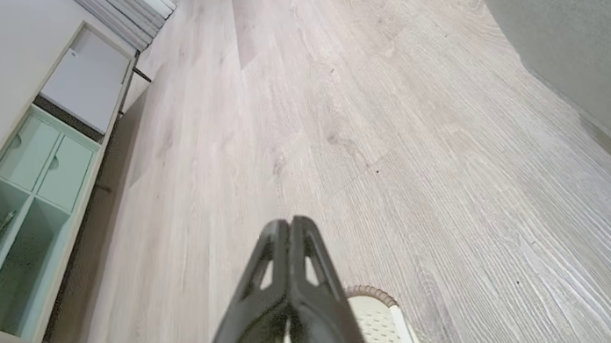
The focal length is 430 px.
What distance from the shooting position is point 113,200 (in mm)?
1967

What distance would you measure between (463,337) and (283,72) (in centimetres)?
99.8

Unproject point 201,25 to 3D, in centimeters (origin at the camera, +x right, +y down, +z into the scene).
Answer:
(-62.2, -87.2, 257.0)

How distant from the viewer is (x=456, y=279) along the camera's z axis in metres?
0.593

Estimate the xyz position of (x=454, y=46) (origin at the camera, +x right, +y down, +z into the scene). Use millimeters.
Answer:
(284, -240, 842)

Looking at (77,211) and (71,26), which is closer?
(77,211)

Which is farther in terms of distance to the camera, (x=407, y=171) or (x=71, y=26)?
(x=71, y=26)

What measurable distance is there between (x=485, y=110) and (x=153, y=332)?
0.923m

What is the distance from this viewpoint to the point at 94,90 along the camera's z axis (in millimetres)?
2134

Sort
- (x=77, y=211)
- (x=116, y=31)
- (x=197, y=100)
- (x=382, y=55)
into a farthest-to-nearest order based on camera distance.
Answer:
(x=116, y=31)
(x=197, y=100)
(x=77, y=211)
(x=382, y=55)

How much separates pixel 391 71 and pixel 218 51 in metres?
1.279

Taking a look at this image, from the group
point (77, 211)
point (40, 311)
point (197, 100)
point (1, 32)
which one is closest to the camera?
point (40, 311)

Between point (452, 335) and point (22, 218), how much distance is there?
54.19 inches

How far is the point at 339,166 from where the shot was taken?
90.4 centimetres

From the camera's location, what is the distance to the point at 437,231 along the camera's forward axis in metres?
0.654

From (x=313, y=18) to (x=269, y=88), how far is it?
274 millimetres

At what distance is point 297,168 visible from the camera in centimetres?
101.2

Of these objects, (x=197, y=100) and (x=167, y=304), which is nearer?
(x=167, y=304)

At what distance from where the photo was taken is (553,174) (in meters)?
0.571

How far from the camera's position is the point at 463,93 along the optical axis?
0.759 m

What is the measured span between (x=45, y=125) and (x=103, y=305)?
2.654ft

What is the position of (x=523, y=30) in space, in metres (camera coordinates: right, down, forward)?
(0.186, -0.121, 0.377)

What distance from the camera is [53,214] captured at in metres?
1.534
